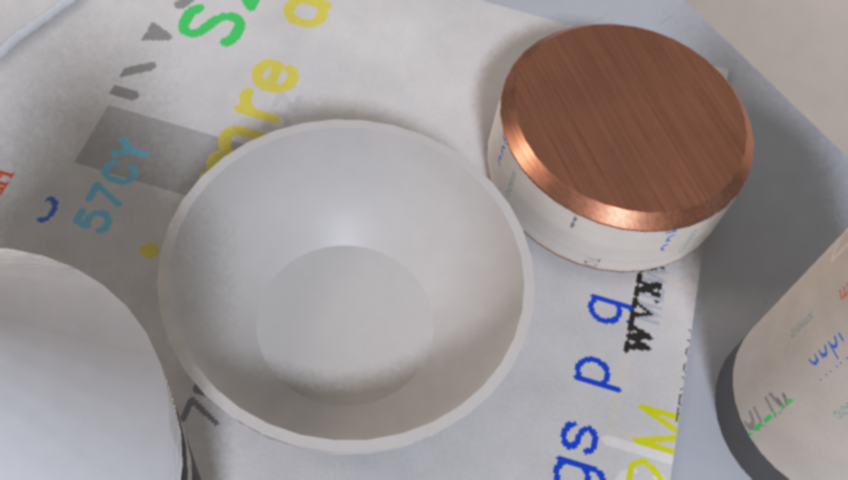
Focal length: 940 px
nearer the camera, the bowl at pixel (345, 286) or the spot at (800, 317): the spot at (800, 317)
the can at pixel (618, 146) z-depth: 300 mm
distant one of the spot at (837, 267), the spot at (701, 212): the spot at (701, 212)
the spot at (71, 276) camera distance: 153 mm
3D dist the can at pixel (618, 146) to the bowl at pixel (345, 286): 97 mm
